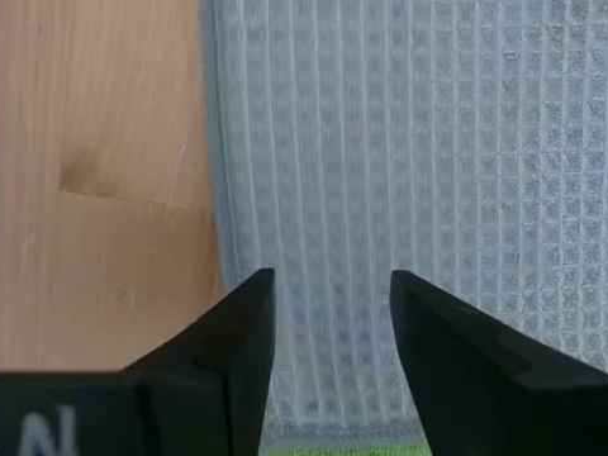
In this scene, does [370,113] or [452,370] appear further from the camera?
[370,113]

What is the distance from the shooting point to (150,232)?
116 mm

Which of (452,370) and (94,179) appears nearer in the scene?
(452,370)

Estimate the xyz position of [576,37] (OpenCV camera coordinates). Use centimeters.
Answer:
(8.0, -5.6, 12.3)

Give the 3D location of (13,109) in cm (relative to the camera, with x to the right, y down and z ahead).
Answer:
(-7.9, -3.2, 10.9)

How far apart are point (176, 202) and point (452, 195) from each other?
0.265 ft

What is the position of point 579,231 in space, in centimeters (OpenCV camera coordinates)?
(8.5, 0.1, 13.0)

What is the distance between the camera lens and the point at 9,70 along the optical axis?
4.24 inches

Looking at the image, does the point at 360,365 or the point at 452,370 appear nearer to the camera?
the point at 452,370

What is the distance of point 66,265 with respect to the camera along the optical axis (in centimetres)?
11.5

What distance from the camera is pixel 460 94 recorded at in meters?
0.121

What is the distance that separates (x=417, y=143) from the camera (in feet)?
0.398

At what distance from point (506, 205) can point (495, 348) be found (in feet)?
0.237

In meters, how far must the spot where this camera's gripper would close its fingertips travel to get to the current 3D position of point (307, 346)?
0.024

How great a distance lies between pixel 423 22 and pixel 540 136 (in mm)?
49

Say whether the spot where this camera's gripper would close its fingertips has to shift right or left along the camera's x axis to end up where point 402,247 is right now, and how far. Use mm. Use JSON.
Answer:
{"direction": "right", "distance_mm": 22}

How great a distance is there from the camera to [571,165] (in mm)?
127

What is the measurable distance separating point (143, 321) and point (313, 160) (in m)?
0.068

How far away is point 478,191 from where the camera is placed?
125mm

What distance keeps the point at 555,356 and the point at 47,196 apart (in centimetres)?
12.3

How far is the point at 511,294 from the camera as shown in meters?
0.130

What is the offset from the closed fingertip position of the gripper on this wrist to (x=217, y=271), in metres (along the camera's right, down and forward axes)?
(-0.032, -0.005, 0.010)

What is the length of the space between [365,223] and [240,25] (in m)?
0.066

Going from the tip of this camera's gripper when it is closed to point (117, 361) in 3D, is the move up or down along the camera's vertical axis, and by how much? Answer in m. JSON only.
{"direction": "down", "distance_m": 0.021}

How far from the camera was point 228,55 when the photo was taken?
0.113 m
